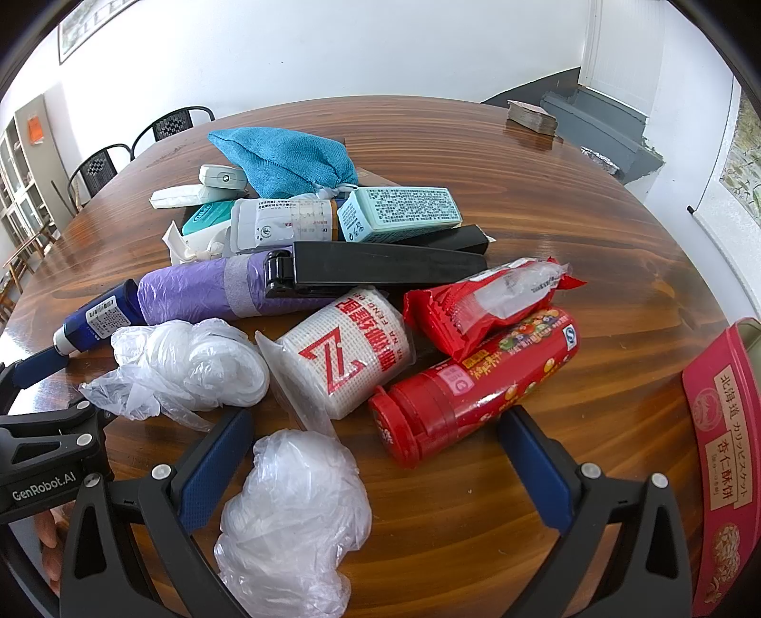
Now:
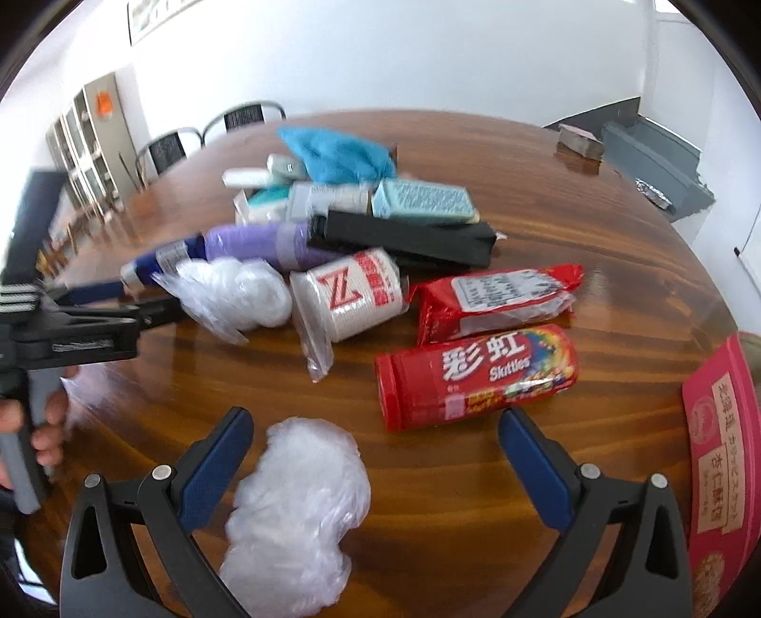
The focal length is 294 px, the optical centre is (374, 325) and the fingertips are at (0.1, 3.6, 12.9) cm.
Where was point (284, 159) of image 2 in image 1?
[218, 170]
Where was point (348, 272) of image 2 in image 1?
[340, 334]
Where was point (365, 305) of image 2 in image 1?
[370, 375]
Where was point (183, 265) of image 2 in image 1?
[117, 338]
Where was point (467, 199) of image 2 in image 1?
[451, 200]
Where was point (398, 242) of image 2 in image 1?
[391, 275]
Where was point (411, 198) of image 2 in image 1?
[392, 209]
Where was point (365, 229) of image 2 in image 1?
[351, 268]
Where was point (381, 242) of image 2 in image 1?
[371, 279]
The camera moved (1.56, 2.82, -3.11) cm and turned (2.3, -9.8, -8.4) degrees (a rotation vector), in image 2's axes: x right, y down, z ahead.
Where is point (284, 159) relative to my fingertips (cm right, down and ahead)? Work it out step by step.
Same point in image 1: (218, 170)
Lens distortion: too large to triangulate
Estimated depth: about 23.4 cm
Right of the camera: about -8.5 cm
Down from the camera: about -15.5 cm
From the fingertips = (right, down, depth) - fingertips = (-8.5, -15.5, 23.4) - (0.1, 3.6, 12.9) = (-8.6, -19.1, 10.5) cm
Between the fingers? no
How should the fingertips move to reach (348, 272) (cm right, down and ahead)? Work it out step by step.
Same point in image 1: (340, 334)
Lens distortion: small
With the camera's turn undone = (340, 334) rotated by (-2.3, 9.8, 8.4) degrees = (388, 344)
Parallax in y = 344 - 272 = 72 px
Pixels from centre = 344 - 325 = 19 px
Depth = (focal length * move down - pixels from centre * move ahead) / parallax = (294 * 2.82 - 19 * (-3.11)) / 72 = (829.08 - (-59.09)) / 72 = 888.17 / 72 = 12.3 cm
Right of the camera = (x - centre x) * depth / focal length = (348 - 374) * 12.3 / 294 = -1.1 cm
Down from the camera = (y - centre y) * depth / focal length = (272 - 325) * 12.3 / 294 = -2.2 cm
From the fingertips = (right, down, depth) - fingertips = (-1.1, -2.2, 12.3) - (0.1, 3.6, 12.9) = (-1.2, -5.8, -0.6) cm
Between the fingers? no
